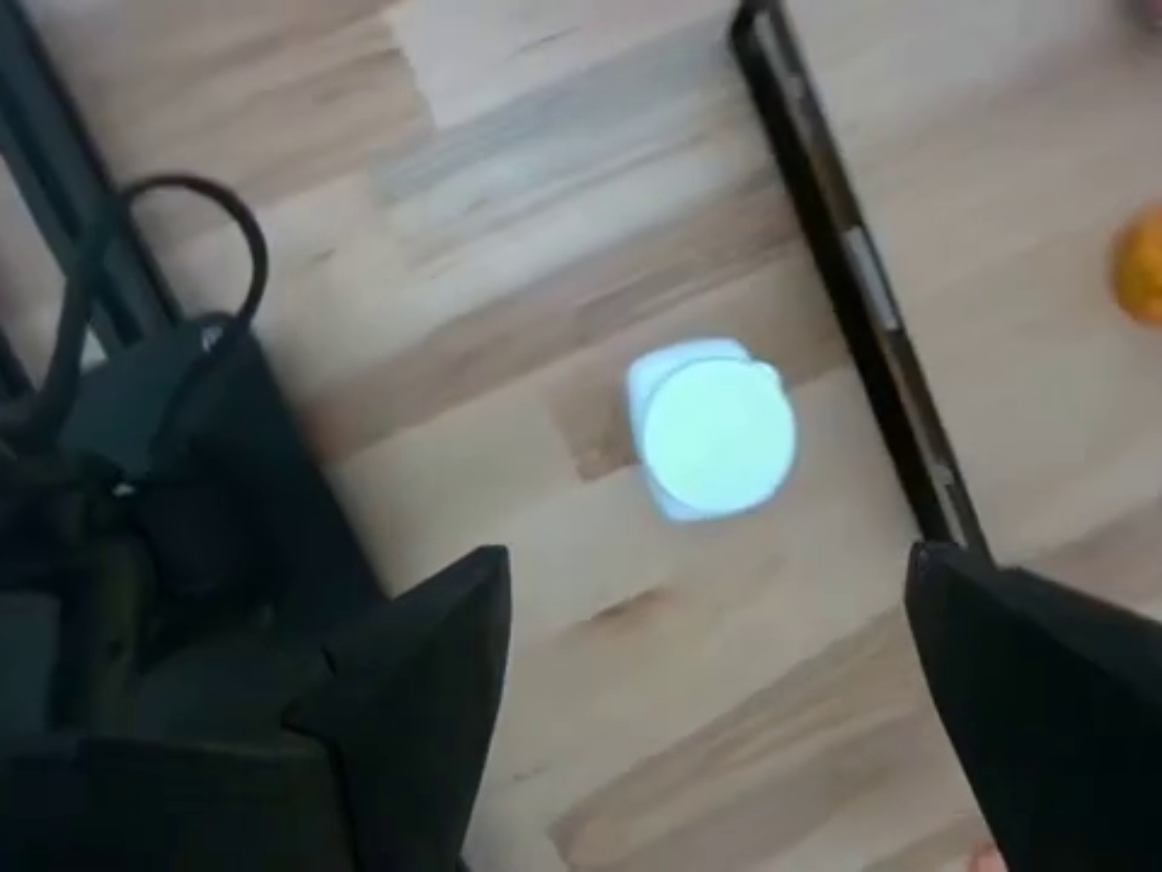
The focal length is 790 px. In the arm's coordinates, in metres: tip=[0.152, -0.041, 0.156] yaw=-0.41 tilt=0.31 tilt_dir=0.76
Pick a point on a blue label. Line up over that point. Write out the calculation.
Blue label: at (708, 432)
Spot straight below the gripper: (610, 465)
Error right in the image ≈ 0.018 m
Error up in the image ≈ 0.016 m
Image right, in the arm's axes = (cos(yaw), sin(yaw)) = (cos(-0.41), sin(-0.41)) = (0.917, -0.399)
Image up, in the arm's axes = (-sin(yaw), cos(yaw)) = (0.399, 0.917)
Move = error right × image right + error up × image up = 0.018 × (0.917, -0.399) + 0.016 × (0.399, 0.917) = (0.023, 0.007) m
New position = tip + move = (0.152, -0.041) + (0.023, 0.007) = (0.175, -0.034) m
Length of the move = √(0.023² + 0.007²) = 0.024 m
Lined up already (within 0.02 m)? 0.024 ≥ 0.02, so no
